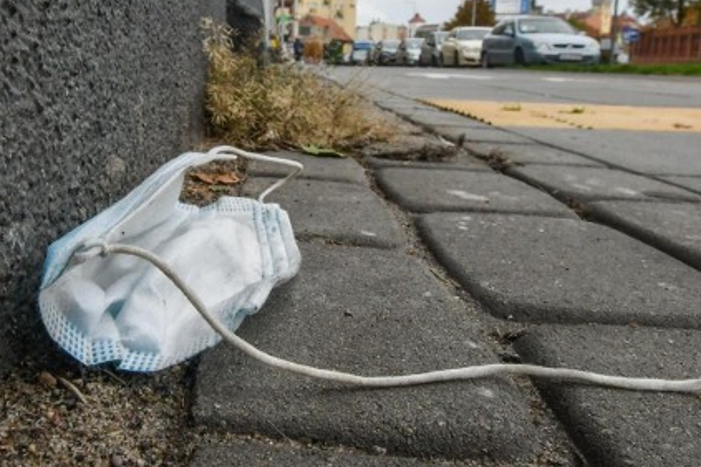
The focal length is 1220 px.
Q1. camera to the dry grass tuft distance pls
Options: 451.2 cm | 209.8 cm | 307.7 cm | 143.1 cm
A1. 143.1 cm

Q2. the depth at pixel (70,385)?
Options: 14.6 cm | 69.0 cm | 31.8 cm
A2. 69.0 cm

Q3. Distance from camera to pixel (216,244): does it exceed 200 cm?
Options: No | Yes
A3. No

